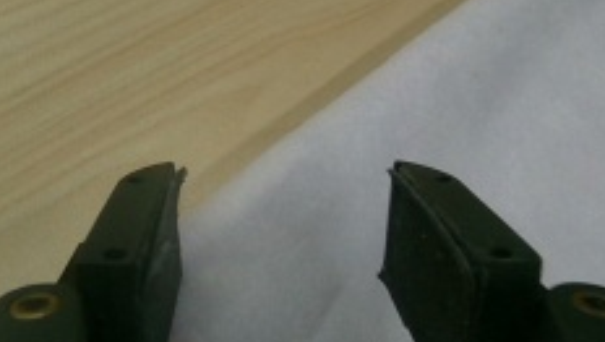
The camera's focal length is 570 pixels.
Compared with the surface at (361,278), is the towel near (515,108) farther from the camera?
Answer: Yes.
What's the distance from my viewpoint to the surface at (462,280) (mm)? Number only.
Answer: 77
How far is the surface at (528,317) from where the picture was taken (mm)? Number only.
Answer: 76
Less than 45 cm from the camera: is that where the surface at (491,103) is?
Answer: Yes.
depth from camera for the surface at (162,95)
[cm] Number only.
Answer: 15
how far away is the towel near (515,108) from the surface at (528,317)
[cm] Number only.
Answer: 13
